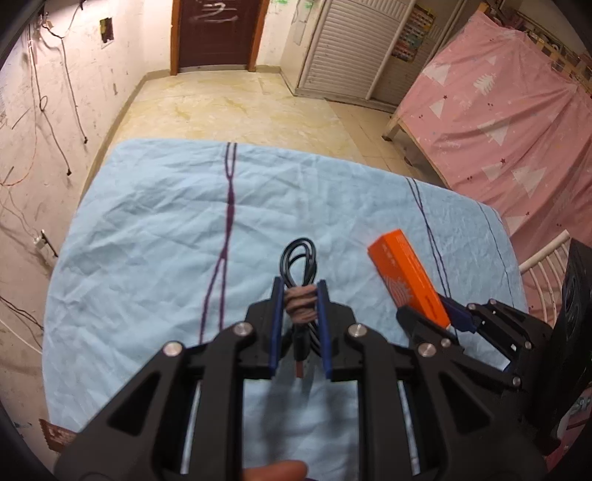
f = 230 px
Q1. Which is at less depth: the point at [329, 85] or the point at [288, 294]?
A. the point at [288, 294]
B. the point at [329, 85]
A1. A

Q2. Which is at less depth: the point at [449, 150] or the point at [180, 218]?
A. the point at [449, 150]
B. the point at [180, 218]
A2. B

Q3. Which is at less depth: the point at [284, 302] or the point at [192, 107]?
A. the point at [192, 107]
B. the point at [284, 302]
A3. B

